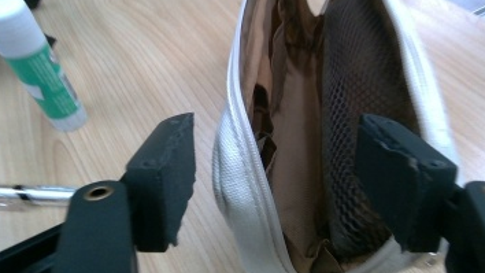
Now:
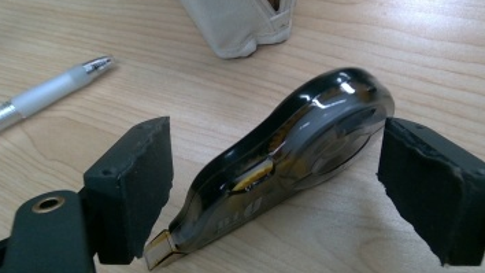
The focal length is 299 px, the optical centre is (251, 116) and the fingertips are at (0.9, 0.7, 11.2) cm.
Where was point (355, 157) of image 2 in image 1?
out of view
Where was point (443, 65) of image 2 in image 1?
out of view
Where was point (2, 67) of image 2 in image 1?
[99, 139]
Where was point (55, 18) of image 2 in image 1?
[159, 117]
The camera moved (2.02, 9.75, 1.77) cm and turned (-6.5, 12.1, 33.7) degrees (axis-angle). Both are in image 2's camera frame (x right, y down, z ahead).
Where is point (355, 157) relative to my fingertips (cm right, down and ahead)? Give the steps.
In image 1: out of view, so can't triangulate
Depth ≈ 11.9 cm
Right of the camera = (x - centre x) · depth / focal length = (355 - 251) · 11.9 / 299 = 4.1 cm
Down from the camera = (y - centre y) · depth / focal length = (157 - 116) · 11.9 / 299 = 1.6 cm
Offset = (right, down, depth) - fingertips = (4.1, 1.6, 11.9) - (0.9, 0.7, 11.2) = (3.2, 0.9, 0.7) cm
Would closing now pinch that exact spot? maybe
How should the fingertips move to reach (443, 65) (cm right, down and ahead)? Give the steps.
In image 1: out of view, so can't triangulate
Depth ≈ 14.2 cm
Right of the camera = (x - centre x) · depth / focal length = (443 - 251) · 14.2 / 299 = 9.1 cm
Down from the camera = (y - centre y) · depth / focal length = (65 - 116) · 14.2 / 299 = -2.4 cm
Offset = (right, down, depth) - fingertips = (9.1, -2.4, 14.2) - (0.9, 0.7, 11.2) = (8.2, -3.1, 3.0) cm
Would closing now pinch that exact spot? no
